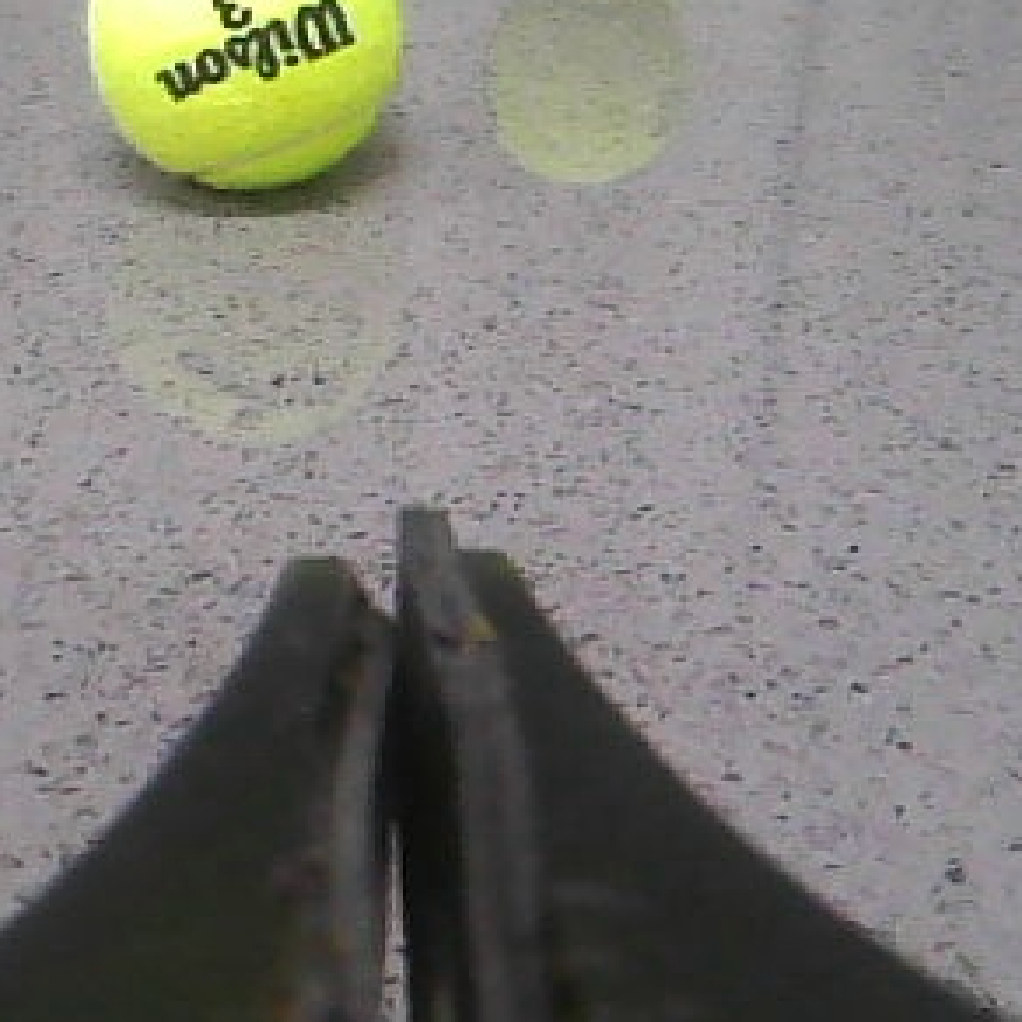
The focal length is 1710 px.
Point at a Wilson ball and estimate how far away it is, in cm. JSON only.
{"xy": [246, 33], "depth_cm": 35.6}
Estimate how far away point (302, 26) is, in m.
0.359
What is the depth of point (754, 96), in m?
0.449
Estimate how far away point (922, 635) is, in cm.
24.5
